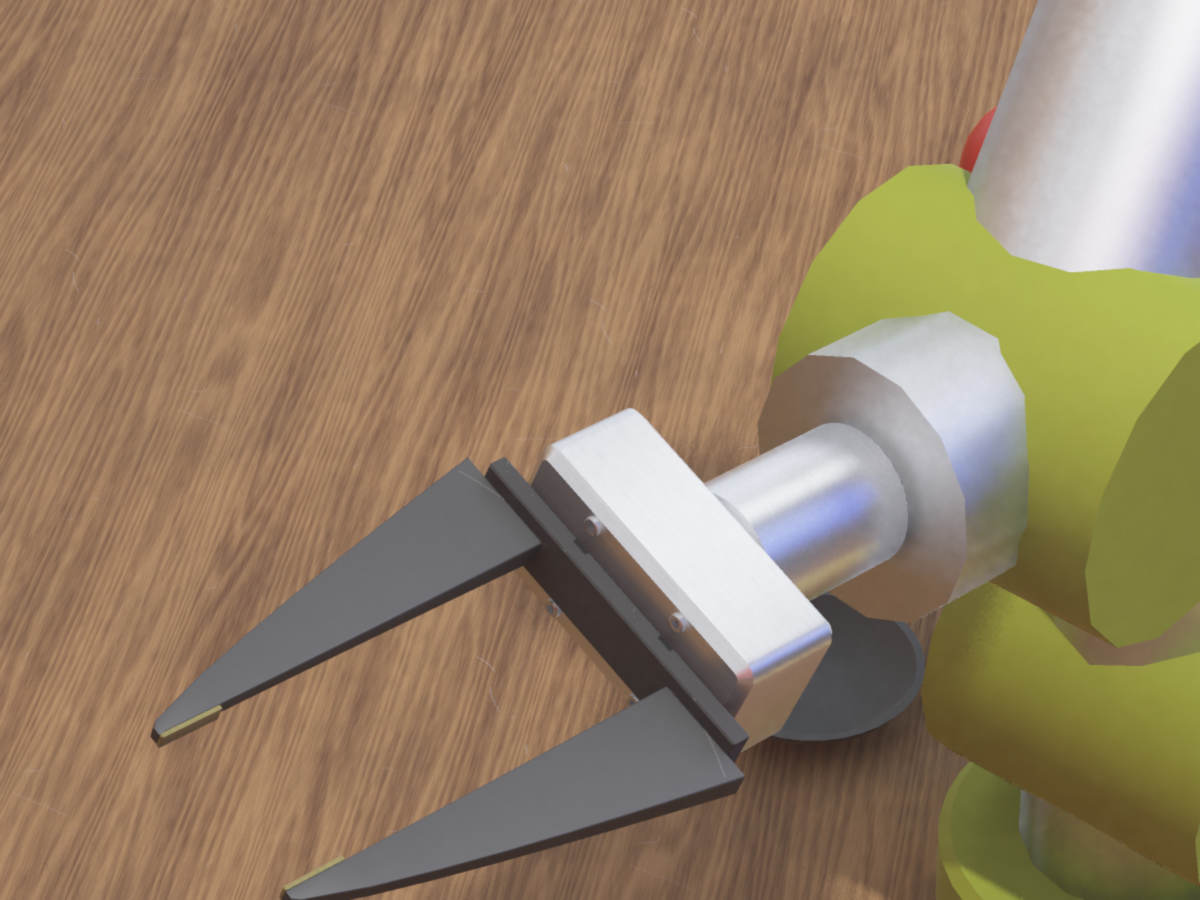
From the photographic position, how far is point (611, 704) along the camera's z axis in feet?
4.877

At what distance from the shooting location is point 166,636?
1.521 meters

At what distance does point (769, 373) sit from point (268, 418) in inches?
7.91

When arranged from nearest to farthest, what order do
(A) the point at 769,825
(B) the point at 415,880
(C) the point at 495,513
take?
1. (B) the point at 415,880
2. (C) the point at 495,513
3. (A) the point at 769,825

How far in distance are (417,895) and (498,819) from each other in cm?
43.7

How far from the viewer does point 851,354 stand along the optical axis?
42.49 inches

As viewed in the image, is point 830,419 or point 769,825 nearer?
point 830,419

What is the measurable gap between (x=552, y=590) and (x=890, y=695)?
17.77 inches

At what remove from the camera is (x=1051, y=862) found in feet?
4.454

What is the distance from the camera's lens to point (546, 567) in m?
1.043

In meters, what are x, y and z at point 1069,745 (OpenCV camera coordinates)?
(0.150, 0.094, 1.303)

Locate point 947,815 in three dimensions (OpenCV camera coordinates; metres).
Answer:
(0.118, 0.124, 1.389)

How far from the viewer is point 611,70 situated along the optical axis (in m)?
1.812

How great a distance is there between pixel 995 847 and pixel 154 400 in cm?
43.2

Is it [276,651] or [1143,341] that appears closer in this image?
[276,651]

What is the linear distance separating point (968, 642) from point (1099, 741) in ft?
0.182

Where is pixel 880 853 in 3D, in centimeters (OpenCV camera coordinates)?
(9.8, 14.0, 142.4)

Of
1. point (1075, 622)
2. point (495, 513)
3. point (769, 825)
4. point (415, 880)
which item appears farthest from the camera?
point (769, 825)

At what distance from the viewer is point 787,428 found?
1.106 m

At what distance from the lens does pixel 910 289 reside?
110.6 cm

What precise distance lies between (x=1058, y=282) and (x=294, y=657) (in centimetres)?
24.1

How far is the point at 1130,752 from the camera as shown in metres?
1.288
